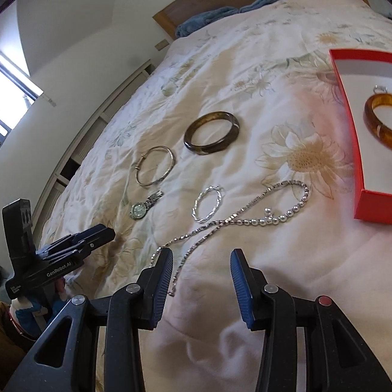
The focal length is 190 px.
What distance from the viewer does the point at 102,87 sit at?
1.351m

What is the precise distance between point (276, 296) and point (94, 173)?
557mm

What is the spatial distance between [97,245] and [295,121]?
27.2 centimetres

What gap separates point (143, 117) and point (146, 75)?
5.815 ft

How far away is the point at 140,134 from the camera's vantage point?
371mm

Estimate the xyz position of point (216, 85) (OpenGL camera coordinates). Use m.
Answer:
(0.038, 0.209, -0.304)

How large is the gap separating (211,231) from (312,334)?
0.117 metres

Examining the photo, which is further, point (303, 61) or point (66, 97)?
point (66, 97)

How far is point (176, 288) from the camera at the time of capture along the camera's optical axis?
14.8cm

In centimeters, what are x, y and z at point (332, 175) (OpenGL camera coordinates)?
(10.6, 1.7, -11.6)

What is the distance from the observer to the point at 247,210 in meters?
0.147

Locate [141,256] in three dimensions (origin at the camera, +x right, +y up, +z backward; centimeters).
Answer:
(-6.2, -6.8, -19.6)

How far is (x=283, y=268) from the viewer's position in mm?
109

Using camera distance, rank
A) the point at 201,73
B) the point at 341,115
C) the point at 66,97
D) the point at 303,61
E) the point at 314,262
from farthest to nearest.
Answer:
the point at 66,97 → the point at 201,73 → the point at 303,61 → the point at 341,115 → the point at 314,262

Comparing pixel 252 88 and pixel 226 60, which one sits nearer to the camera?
pixel 252 88

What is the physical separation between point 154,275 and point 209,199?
0.353 ft

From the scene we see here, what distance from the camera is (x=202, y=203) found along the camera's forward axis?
0.187 metres

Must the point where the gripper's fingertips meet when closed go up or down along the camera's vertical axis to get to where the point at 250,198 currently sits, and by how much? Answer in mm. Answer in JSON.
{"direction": "up", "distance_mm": 41}

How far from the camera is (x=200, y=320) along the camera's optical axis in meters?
0.117

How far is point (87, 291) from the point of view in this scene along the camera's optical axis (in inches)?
8.56

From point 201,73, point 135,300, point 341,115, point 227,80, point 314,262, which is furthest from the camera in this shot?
point 201,73

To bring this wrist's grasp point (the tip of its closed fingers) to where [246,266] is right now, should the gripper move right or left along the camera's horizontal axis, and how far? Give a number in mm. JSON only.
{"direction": "right", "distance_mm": 24}

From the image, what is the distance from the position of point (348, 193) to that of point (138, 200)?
257mm

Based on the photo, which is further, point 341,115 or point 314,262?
point 341,115

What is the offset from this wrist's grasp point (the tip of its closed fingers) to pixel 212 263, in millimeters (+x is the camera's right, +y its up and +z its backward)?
(9, -9, -11)

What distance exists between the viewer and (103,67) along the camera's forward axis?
4.278 ft

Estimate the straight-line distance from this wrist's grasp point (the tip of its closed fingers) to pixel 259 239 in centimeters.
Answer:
4.4
